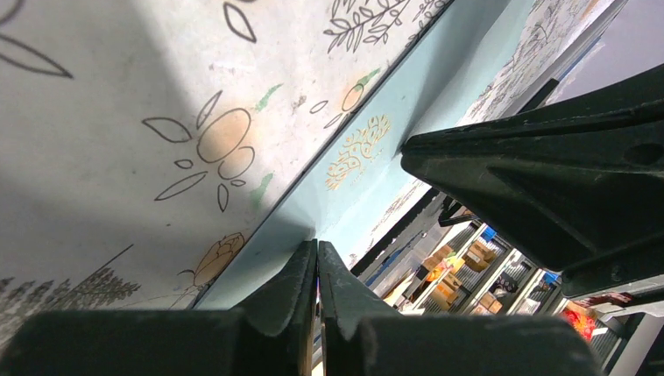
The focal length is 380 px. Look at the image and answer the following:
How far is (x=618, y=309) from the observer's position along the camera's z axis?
140 millimetres

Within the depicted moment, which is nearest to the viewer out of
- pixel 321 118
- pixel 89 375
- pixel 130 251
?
pixel 89 375

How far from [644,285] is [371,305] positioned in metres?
0.106

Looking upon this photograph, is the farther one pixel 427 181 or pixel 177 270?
pixel 427 181

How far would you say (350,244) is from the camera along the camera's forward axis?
206 millimetres

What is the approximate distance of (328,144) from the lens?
0.110 m

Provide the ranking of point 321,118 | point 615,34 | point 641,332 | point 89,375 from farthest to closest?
point 641,332, point 615,34, point 321,118, point 89,375

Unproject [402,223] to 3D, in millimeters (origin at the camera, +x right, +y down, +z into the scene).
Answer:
(57, 29, 310)

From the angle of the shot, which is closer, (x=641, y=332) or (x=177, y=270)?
(x=177, y=270)

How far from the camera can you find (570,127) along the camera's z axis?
127mm

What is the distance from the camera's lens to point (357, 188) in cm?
15.5

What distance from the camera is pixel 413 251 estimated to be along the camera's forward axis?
1.574 feet

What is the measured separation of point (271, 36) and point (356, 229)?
0.461 ft

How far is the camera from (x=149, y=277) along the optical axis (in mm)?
83

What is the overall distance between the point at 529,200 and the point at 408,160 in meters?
0.048

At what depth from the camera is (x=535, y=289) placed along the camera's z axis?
3940 millimetres

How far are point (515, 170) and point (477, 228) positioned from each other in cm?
444.8

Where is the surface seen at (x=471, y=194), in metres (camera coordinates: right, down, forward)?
(0.058, 0.003, 0.158)

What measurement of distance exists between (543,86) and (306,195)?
401mm

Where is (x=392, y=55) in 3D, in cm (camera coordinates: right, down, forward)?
(1.6, -3.6, 10.5)

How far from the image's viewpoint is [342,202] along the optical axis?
15.2 cm

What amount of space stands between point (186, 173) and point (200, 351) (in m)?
0.046
